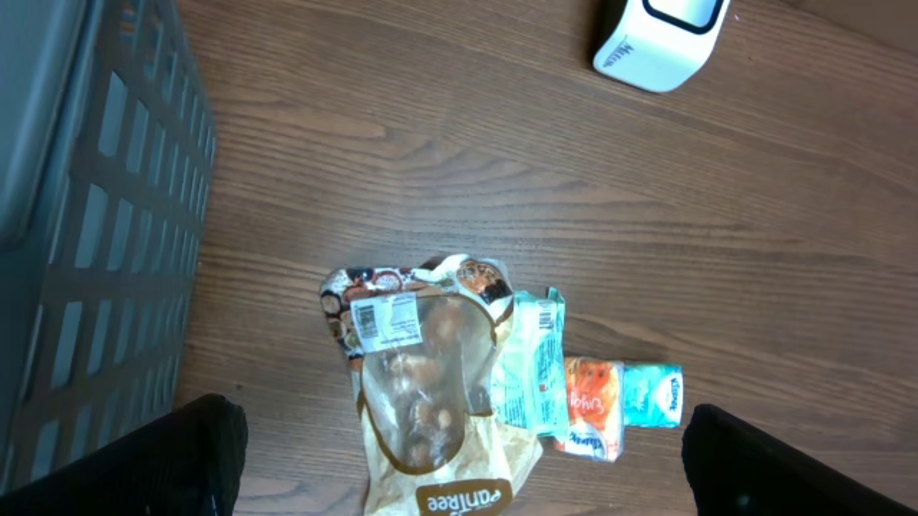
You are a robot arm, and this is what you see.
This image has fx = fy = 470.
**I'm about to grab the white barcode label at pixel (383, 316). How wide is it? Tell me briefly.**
My estimate is 0.048 m.

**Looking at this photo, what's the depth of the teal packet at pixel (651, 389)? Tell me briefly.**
I'd estimate 0.400 m.

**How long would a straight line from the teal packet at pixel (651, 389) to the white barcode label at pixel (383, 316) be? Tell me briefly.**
Best guess: 0.240 m.

